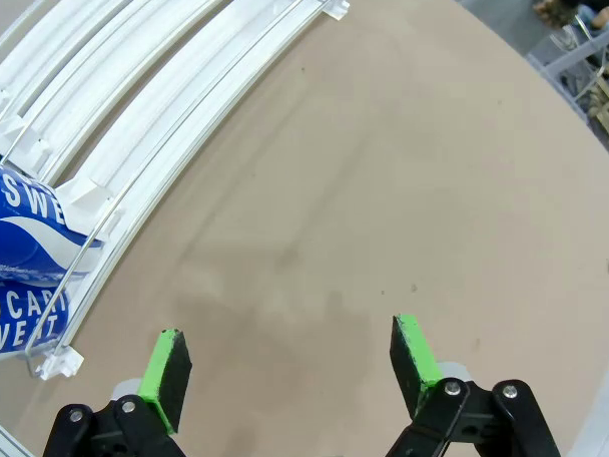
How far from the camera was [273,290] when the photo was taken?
9.79 inches

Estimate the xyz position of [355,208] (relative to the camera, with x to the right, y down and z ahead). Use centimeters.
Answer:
(3.7, -1.5, 26.8)

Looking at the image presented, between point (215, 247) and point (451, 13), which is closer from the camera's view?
point (215, 247)

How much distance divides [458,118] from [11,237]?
0.335m

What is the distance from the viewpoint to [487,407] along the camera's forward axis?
9.5cm

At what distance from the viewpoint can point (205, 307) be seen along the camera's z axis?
0.238 m

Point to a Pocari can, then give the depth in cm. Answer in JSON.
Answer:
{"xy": [25, 247], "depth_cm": 12.9}

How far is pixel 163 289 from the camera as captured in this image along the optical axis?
0.234 meters

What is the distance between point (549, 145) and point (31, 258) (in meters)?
0.445

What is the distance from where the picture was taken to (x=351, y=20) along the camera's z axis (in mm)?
293

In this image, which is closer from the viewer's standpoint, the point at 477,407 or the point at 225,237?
the point at 477,407

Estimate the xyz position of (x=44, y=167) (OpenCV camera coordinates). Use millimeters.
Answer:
(-191, -46, 218)

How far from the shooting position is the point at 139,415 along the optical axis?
3.56 inches

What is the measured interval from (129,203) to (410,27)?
294mm

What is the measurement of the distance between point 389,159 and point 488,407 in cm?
21.5

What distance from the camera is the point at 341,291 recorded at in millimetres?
258

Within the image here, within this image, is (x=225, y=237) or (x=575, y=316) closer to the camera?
(x=225, y=237)

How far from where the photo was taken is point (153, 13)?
0.252 meters
